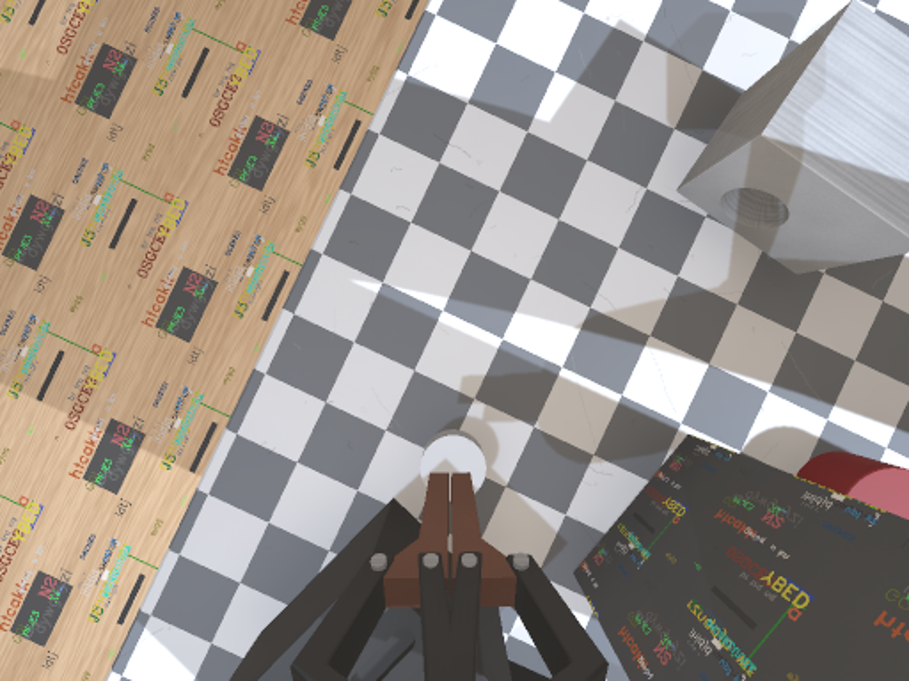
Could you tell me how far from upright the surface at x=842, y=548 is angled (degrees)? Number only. 0
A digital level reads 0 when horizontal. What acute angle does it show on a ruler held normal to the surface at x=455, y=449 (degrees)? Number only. 90
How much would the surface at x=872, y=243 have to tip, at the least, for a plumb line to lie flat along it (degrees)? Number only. 0
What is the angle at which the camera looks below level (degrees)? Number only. 89
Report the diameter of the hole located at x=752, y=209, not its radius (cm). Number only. 2.8
